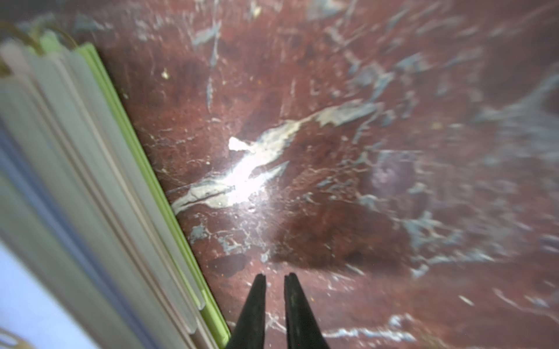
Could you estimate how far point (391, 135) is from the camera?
roughly 7.2 cm
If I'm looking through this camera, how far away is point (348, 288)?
roughly 10.4 cm
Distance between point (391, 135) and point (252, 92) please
roughly 5.4 cm
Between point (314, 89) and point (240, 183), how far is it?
roughly 5.0 cm
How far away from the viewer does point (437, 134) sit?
roughly 6.9 cm
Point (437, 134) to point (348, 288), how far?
roughly 8.0 cm
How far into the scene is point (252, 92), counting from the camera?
roughly 7.6 cm
